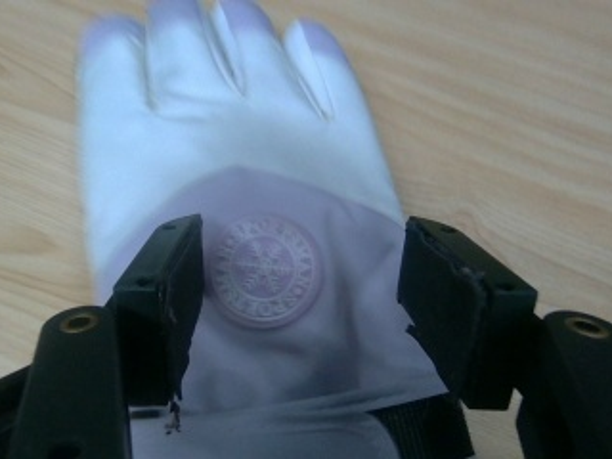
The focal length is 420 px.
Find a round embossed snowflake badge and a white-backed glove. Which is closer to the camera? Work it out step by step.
Round embossed snowflake badge: pixel (262, 270), depth ~ 9.3 cm
White-backed glove: pixel (230, 136), depth ~ 12.9 cm
Compare the depths: 9.3 < 12.9
Answer: round embossed snowflake badge
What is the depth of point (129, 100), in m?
0.14
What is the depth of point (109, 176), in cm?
13.0
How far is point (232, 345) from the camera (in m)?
0.09
